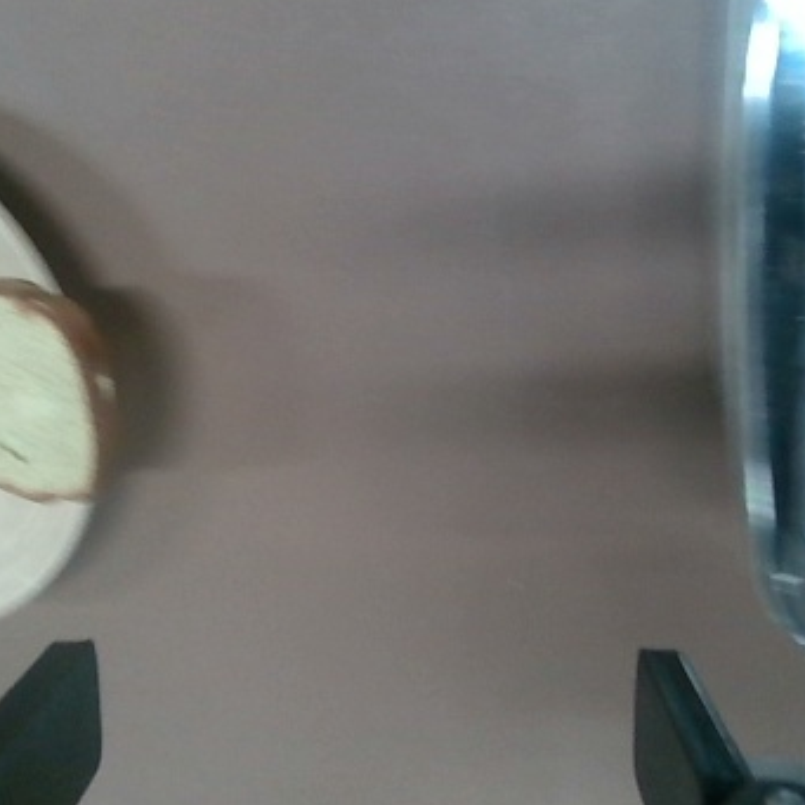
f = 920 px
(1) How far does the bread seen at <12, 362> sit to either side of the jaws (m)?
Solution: Just about 0.191 meters to the left.
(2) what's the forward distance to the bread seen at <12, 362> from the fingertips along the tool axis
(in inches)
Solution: 11.1 inches from the fingertips.
